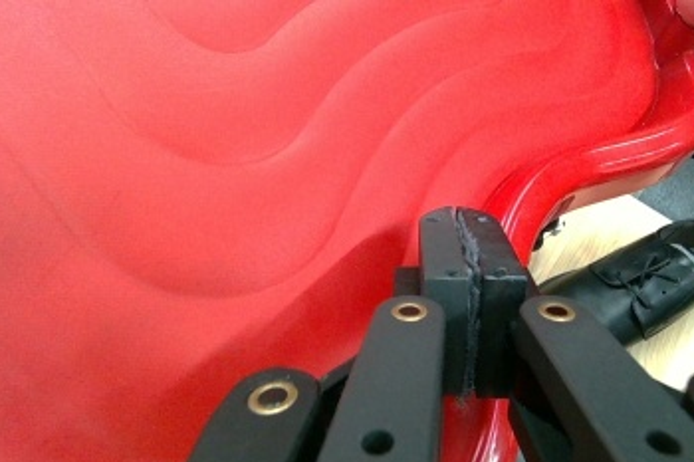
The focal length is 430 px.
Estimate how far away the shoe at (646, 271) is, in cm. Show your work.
True size: about 8.2 cm
Edges: (633, 242), (670, 322)
Apparent size = sqrt((670 - 633)^2 + (322 - 242)^2) = 88 px
Depth = focal length * true size / apparent size = 430 * 8.2 / 88 = 40.1 cm
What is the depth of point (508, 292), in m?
0.081
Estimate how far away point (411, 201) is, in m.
0.140
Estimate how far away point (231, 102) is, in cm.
11.7
